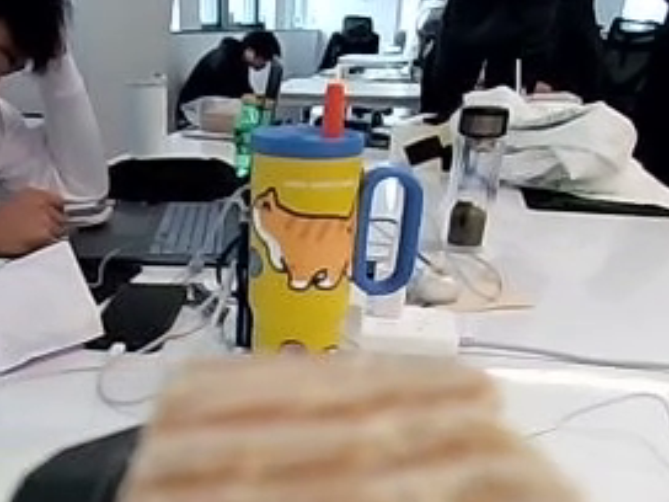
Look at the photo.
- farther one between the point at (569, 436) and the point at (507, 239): the point at (507, 239)
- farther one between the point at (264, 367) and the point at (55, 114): the point at (55, 114)
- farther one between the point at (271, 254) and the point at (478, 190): the point at (478, 190)
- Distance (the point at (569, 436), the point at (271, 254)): 0.261 m
